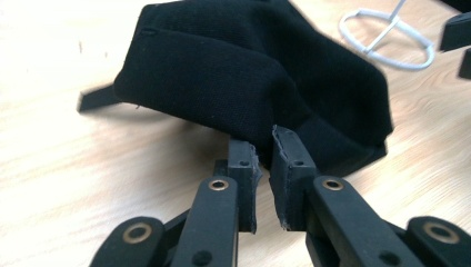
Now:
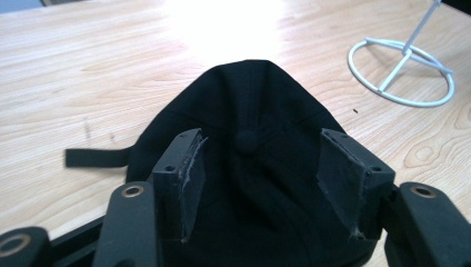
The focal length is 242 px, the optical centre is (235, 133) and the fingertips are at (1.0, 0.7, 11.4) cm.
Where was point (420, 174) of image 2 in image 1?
[399, 117]
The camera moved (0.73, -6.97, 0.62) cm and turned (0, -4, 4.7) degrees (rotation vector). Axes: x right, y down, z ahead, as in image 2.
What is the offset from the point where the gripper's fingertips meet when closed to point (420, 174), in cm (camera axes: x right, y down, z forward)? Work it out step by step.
Match in image 1: (399, 117)
Lens distortion: small
With the camera's turn undone = (399, 117) rotated by (0, 4, -4.7) degrees = (423, 101)
Shift in y = 101 - 174 = -73 px
Pixels from centre = 101 - 133 = -32 px
Depth = (focal length · move down - pixels from centre · move ahead) / shift = (242 · (-6.97) - (-32) · 0.62) / (-73) = (-1686.74 - (-19.84)) / (-73) = -1666.9 / (-73) = 22.8 cm
Right of the camera ≈ 17.6 cm
Down from the camera ≈ 3.9 cm
Offset = (right, down, depth) - fingertips = (17.6, 3.9, 22.8) - (1.0, 0.7, 11.4) = (16.6, 3.2, 11.4) cm
Would the fingertips close on that exact spot? no
